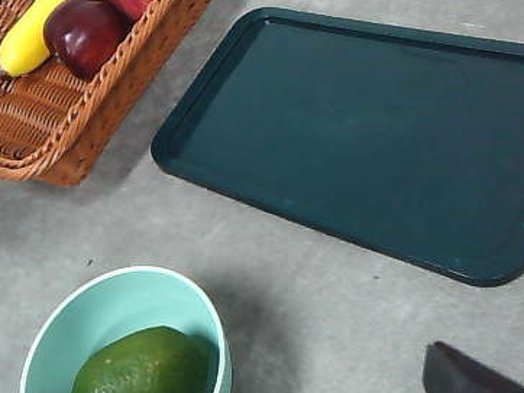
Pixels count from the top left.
On which side, left or right, of the fingers is the teal bowl near (122, 302)?
=> Left.
How far into the scene is the teal bowl near (122, 302), counting from the camera?
=> Approximately 0.397 m.
Work out how far left or right the dark teal tray near (427, 148) is from the claw.
=> Right: 0.149 m.
